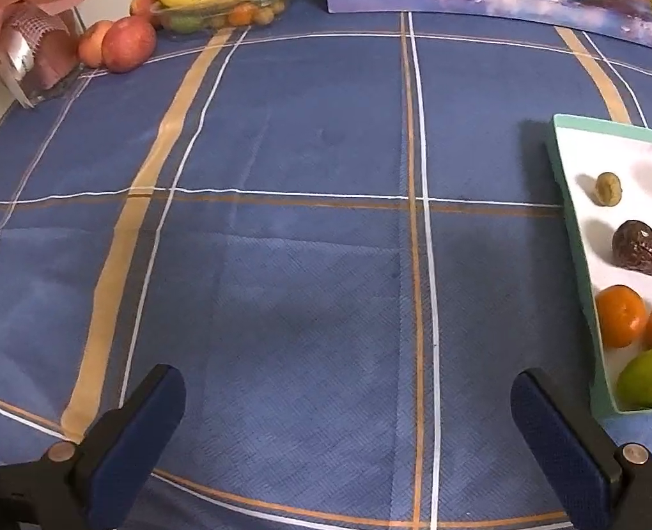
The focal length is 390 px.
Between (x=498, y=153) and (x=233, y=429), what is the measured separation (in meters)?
0.274

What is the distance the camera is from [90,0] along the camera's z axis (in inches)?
17.20

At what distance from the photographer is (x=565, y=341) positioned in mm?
208

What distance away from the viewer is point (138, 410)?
83 millimetres

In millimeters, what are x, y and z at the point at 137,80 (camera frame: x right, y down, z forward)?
(-233, -221, 401)

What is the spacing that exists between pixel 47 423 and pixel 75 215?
0.187 m

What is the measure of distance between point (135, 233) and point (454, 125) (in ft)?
0.897

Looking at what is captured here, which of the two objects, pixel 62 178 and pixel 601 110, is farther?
pixel 62 178

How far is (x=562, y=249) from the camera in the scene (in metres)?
0.236

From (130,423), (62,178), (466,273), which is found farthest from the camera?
(62,178)

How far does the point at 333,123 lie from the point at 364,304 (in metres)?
0.163

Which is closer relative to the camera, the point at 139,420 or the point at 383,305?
the point at 139,420

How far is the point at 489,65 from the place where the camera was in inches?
13.00

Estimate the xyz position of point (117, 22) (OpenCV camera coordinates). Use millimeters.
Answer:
(-278, -312, 387)

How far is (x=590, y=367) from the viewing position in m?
0.191

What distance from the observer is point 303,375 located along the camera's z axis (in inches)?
8.76

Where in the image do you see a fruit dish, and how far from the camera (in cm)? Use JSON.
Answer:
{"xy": [223, 15], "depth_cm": 41.1}

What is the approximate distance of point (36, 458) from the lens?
8.13 inches
